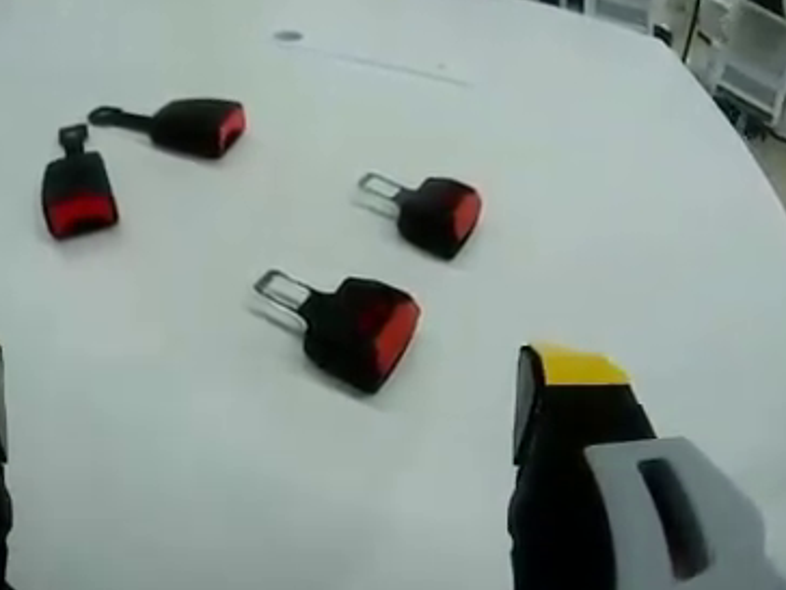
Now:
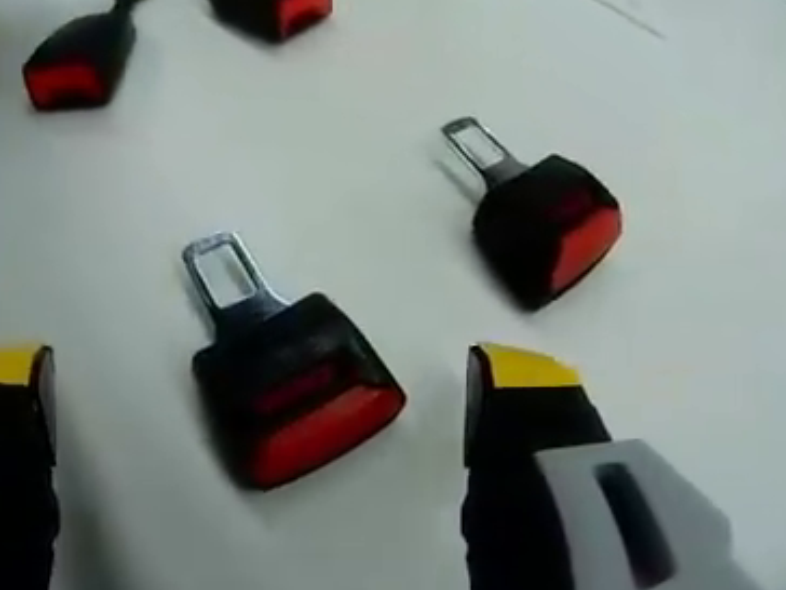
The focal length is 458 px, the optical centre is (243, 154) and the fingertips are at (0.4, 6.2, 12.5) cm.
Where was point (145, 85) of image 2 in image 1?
[128, 203]
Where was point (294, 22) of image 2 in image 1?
[226, 141]
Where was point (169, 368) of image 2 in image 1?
[289, 359]
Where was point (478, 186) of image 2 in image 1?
[392, 209]
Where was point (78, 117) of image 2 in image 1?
[97, 236]
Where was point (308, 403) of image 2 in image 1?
[384, 317]
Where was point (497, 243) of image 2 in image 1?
[417, 231]
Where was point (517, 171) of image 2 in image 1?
[412, 193]
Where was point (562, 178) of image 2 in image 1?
[439, 186]
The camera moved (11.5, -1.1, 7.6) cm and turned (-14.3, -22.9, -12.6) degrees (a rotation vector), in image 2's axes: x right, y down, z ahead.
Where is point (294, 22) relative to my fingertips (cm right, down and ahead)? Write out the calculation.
In image 1: (226, 141)
Lens distortion: small
Corrected for the turn = (226, 141) rotated by (14.3, 22.9, 12.6) degrees = (437, 36)
Parallax in x = 437 - 294 = 143 px
Pixels from centre = 437 - 243 = 194 px
Depth = (focal length * move right - pixels from centre * move ahead) / parallax = (458 * 11.5 - 194 * 7.6) / 143 = (5267 - 1474.4) / 143 = 3792.6 / 143 = 26.5 cm
Right of the camera: about 3.1 cm
Down from the camera: about -7.9 cm
From the fingertips = (right, down, depth) - fingertips = (3.1, -7.9, 26.5) - (0.4, 6.2, 12.5) = (2.7, -14.1, 14.0) cm
Is that point where the fingertips would close? no
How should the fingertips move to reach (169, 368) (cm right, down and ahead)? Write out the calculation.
In image 1: (289, 359)
Lens distortion: large, but it has little effect on this depth
Corrected for the turn = (289, 359) rotated by (14.3, 22.9, 12.6) degrees = (442, 272)
Parallax in x = 442 - 169 = 273 px
Pixels from centre = 442 - 243 = 199 px
Depth = (focal length * move right - pixels from centre * move ahead) / parallax = (458 * 11.5 - 199 * 7.6) / 273 = (5267 - 1512.4) / 273 = 3754.6 / 273 = 13.8 cm
Right of the camera: about -2.4 cm
Down from the camera: about 7.1 cm
From the fingertips = (right, down, depth) - fingertips = (-2.4, 7.1, 13.8) - (0.4, 6.2, 12.5) = (-2.8, 0.9, 1.3) cm
Is that point where the fingertips would close? maybe
